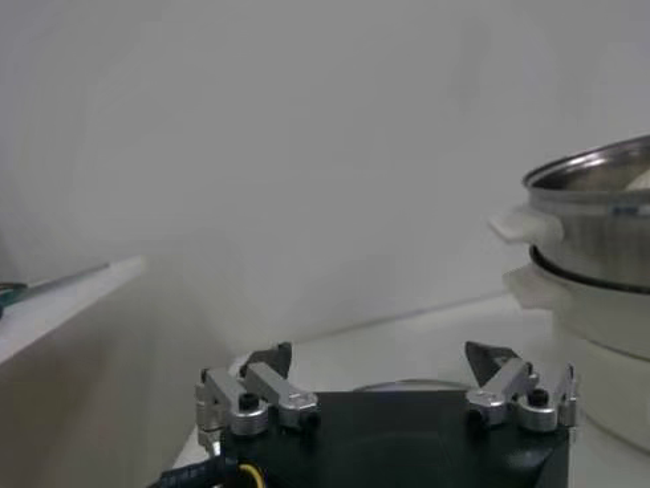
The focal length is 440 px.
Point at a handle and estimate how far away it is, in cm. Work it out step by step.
Pixel: (531, 226)
Opposite edges: (490, 225), (561, 225)
Size in pixels = 561 - 490 = 71 px
Physical size ≈ 6.1 cm
Depth = focal length * physical size / size in pixels = 440 * 6.1 / 71 = 37.8 cm
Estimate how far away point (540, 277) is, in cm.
37.9
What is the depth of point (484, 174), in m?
0.674
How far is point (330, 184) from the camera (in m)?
0.685
